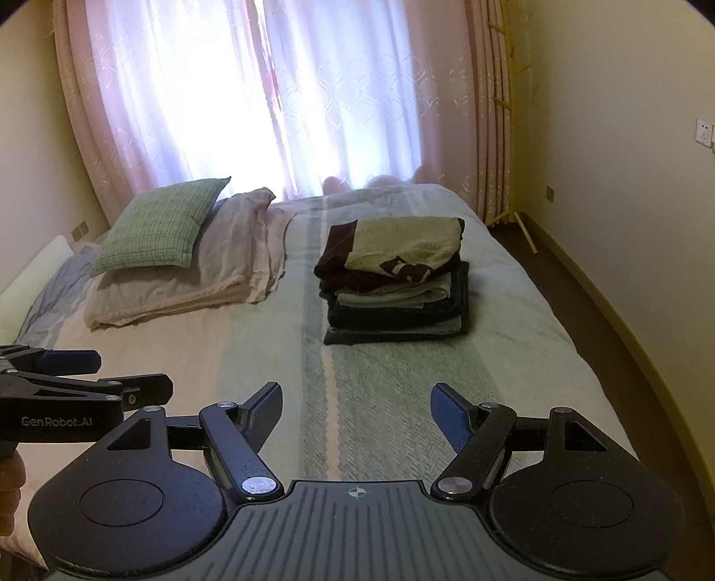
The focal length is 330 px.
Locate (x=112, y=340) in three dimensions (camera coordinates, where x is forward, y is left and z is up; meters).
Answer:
(0.902, 0.763, -0.105)

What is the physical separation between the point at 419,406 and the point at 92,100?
225.4 centimetres

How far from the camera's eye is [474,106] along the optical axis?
1.510 meters

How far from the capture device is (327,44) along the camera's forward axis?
1.296 m

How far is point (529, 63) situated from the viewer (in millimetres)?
1326

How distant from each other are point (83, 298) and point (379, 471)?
142.6 centimetres

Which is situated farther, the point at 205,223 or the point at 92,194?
the point at 92,194

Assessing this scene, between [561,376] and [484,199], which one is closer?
[561,376]

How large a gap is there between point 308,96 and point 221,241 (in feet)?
3.459

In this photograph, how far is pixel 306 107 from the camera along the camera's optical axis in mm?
1515

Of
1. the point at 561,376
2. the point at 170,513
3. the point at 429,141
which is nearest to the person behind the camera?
the point at 170,513

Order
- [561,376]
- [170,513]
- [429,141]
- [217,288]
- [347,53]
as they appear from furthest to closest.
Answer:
[429,141]
[347,53]
[217,288]
[561,376]
[170,513]

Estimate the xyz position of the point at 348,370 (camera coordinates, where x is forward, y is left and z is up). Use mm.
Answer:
(679, -3, -126)

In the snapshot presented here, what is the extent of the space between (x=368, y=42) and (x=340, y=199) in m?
0.891

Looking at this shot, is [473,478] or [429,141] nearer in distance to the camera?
[473,478]

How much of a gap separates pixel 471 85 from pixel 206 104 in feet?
4.703

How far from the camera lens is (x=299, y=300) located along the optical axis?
890 mm

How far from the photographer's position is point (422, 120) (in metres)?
1.558

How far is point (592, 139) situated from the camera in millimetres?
1099

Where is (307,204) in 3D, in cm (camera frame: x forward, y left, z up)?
(132.4, 16.0, 42.6)

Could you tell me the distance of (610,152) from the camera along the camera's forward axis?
1.011 metres

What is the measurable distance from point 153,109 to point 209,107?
362 mm

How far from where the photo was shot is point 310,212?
1269 millimetres
